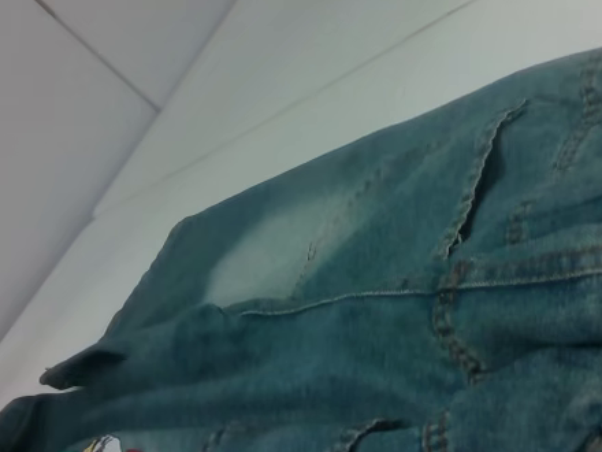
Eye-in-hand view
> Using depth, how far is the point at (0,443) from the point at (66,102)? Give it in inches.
22.5 inches
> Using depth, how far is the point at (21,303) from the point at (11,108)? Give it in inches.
9.1 inches
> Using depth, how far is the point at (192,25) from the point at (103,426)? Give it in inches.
30.6 inches
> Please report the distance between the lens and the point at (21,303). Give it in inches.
38.3 inches
